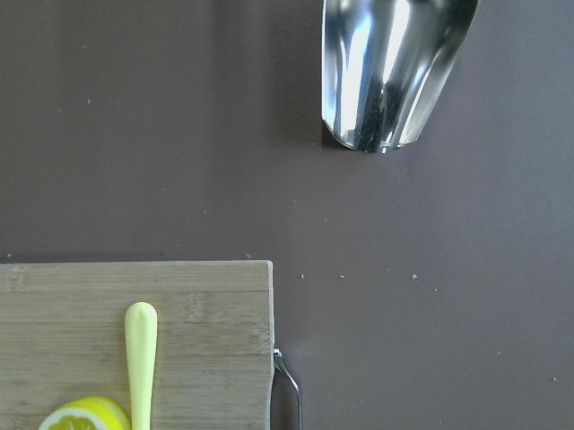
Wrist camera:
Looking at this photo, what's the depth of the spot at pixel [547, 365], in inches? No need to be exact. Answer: It's 12 in away.
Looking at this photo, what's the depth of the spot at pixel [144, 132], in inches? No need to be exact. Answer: It's 12 in away.
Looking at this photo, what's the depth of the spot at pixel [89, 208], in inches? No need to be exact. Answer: It's 13 in away.
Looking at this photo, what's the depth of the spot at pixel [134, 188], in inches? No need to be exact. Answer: It's 12 in away.
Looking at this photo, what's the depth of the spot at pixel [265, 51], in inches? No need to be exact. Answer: It's 12 in away.
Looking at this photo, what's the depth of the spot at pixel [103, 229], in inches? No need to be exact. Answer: It's 13 in away.
